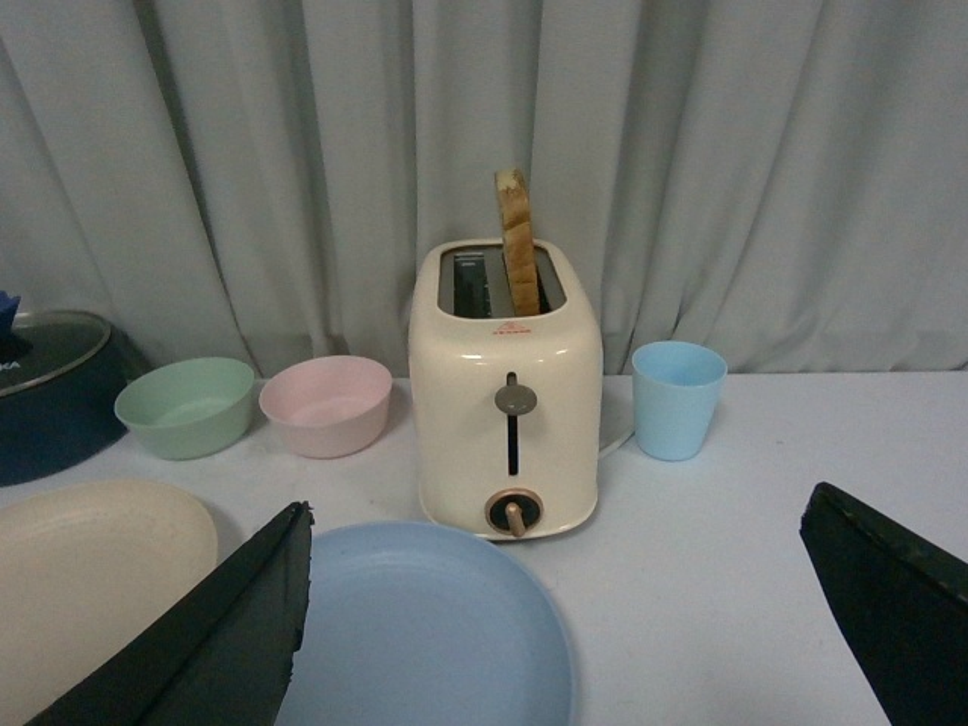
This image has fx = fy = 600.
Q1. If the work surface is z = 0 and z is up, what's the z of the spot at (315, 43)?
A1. ~0.315 m

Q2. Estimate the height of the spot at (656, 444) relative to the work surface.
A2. ~0.017 m

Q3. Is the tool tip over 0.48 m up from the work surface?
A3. No

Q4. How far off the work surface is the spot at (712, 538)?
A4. ~0.000 m

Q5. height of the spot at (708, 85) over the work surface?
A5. ~0.282 m

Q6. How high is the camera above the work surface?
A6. ~0.335 m

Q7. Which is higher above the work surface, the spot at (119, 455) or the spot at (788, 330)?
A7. The spot at (788, 330)

